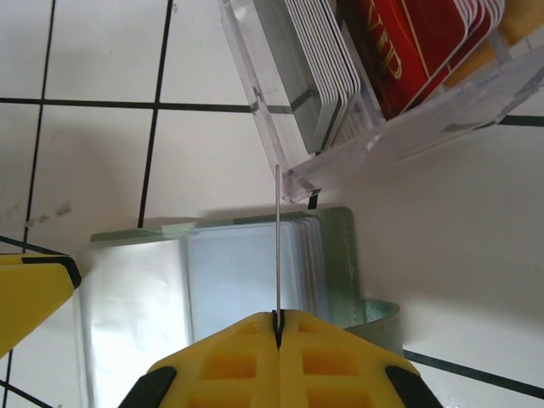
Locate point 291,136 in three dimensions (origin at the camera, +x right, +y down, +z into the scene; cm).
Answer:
(1.0, -3.4, 15.9)

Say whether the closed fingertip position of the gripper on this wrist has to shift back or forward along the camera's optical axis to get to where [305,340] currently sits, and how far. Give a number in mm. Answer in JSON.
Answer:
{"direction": "back", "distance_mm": 20}

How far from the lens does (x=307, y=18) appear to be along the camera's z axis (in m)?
0.101

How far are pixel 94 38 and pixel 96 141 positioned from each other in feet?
0.218

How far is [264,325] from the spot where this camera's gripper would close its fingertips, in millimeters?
14

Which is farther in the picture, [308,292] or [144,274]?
[144,274]

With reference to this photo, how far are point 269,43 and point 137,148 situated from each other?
0.318 ft

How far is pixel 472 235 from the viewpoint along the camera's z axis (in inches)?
5.22

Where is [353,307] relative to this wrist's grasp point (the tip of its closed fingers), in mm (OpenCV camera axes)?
(33, 9, 52)

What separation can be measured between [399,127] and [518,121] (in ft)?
0.212

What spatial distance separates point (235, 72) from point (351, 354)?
0.491 ft

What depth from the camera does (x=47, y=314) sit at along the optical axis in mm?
130

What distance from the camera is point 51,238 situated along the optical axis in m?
0.222

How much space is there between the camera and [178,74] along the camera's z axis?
187 mm

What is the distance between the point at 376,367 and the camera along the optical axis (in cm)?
6.2

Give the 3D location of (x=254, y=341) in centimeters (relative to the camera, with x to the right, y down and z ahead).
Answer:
(-0.4, 2.9, 7.3)

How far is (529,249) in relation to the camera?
0.125 m

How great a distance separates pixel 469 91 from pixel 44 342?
272mm

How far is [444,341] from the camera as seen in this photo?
13.5cm

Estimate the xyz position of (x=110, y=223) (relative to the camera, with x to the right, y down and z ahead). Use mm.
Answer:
(-98, 10, 203)

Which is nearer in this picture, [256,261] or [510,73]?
[510,73]

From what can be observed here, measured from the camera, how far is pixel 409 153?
13.5 centimetres

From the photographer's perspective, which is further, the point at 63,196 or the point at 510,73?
the point at 63,196

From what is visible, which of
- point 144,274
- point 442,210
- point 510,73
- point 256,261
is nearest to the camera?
point 510,73

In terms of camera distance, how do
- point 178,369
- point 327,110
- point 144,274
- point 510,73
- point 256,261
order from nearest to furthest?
point 178,369 → point 510,73 → point 327,110 → point 256,261 → point 144,274

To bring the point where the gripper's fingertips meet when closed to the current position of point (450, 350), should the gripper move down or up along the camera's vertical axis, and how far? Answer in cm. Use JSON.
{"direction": "down", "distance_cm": 2.3}

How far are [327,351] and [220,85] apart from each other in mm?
148
